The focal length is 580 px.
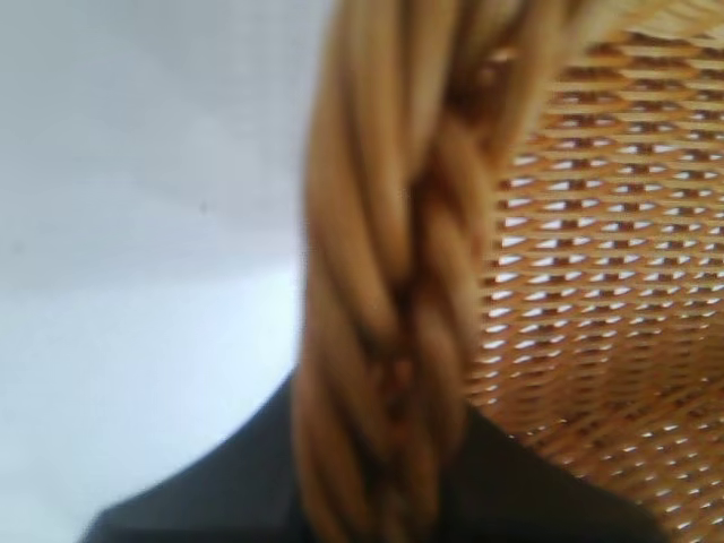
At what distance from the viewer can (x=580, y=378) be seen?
7.95 inches

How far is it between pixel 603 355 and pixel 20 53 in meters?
0.201

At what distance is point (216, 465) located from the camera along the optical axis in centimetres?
7.2

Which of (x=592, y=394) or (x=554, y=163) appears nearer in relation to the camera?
(x=554, y=163)

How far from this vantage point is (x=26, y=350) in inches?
7.78

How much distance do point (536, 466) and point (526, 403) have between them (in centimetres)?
13.3

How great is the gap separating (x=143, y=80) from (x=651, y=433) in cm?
20.4

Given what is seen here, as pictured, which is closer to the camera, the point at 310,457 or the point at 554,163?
the point at 310,457

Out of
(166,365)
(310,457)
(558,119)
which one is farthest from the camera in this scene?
(166,365)

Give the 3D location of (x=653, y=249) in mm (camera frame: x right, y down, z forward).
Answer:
(90, -2, 187)

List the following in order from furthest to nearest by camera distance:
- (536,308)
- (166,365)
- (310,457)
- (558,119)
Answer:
(166,365)
(536,308)
(558,119)
(310,457)

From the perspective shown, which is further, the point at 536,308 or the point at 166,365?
the point at 166,365

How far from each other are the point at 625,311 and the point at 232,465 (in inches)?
6.32

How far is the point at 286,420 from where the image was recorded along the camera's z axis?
0.282 feet

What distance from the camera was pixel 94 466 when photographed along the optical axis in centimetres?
22.8

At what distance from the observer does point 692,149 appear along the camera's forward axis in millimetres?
173

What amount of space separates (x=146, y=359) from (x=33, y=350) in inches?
1.44

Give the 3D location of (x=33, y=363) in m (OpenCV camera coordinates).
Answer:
(-0.114, 0.036, 0.201)

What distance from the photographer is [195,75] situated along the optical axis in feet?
0.576

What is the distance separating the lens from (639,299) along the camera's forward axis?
0.639 ft

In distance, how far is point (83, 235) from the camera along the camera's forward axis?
0.190 metres

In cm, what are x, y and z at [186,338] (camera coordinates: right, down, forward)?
(-6.9, 3.1, 22.1)
